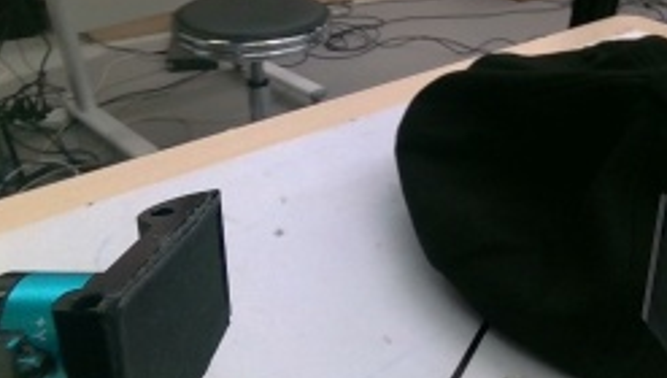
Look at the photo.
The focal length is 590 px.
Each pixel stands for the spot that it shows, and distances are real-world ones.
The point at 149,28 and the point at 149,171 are 7 feet apart.
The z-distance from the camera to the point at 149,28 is 8 feet.
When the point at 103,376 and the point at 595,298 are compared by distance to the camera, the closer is the point at 103,376.
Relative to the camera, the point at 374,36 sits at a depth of 8 feet.
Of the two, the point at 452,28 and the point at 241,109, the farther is the point at 452,28.
